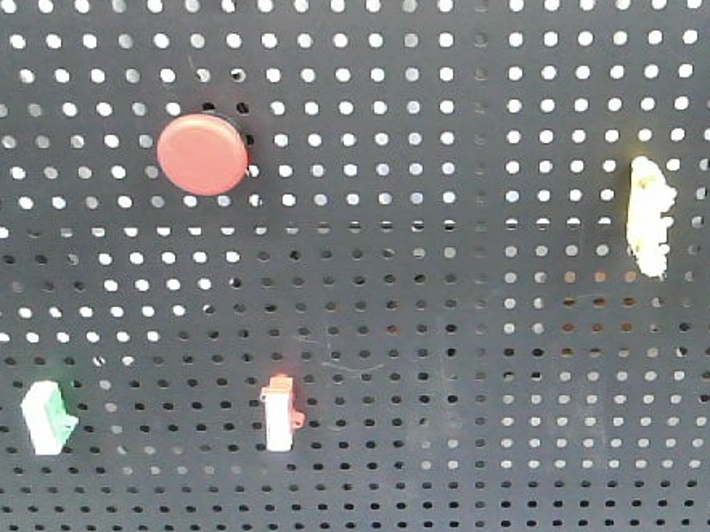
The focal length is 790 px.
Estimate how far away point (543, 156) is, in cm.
38.4
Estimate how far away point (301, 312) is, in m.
0.418
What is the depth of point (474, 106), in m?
0.372
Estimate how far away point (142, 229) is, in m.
0.396
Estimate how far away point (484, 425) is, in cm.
45.6
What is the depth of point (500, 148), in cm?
38.3
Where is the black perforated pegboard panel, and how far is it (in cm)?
(447, 74), 36.5 cm
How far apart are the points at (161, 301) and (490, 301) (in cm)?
17.3
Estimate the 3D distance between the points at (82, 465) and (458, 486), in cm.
22.2
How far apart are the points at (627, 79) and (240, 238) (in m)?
0.205
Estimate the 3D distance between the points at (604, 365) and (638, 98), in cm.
15.1
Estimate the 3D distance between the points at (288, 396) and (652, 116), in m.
0.241
